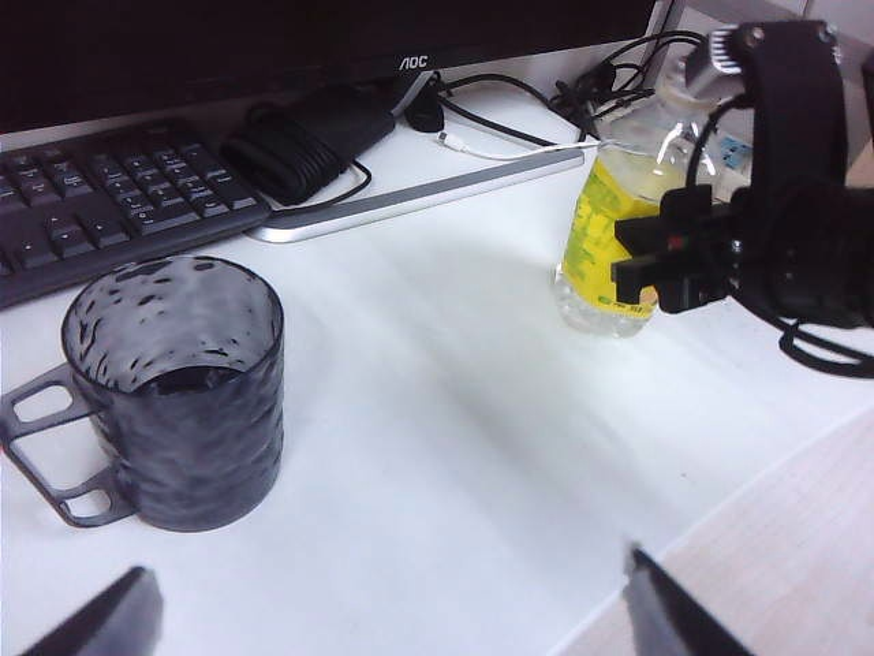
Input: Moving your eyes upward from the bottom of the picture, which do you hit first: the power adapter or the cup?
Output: The cup
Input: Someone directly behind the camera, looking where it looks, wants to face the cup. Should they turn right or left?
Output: Left
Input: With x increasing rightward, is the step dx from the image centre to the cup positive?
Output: No
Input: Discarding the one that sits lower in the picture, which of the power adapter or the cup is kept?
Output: The power adapter
